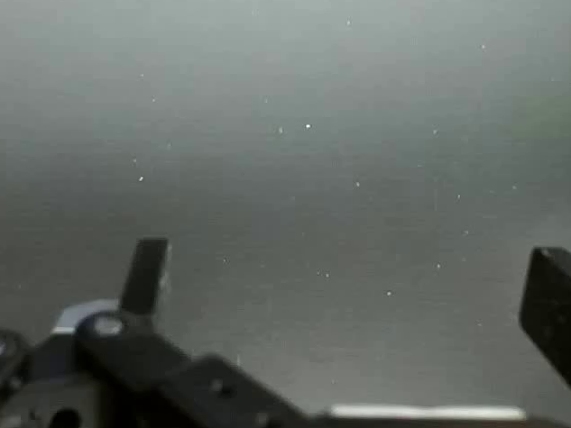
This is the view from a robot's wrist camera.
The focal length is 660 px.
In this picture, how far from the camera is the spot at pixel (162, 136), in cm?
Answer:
approximately 42.8 centimeters
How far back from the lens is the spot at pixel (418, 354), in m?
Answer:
approximately 0.549 meters
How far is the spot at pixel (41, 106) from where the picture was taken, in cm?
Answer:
approximately 39.7 centimeters
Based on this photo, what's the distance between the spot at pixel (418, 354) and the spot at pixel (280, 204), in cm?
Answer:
approximately 17.9 centimeters
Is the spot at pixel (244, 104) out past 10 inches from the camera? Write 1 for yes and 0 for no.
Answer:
1
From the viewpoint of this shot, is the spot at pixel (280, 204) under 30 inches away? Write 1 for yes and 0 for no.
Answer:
1
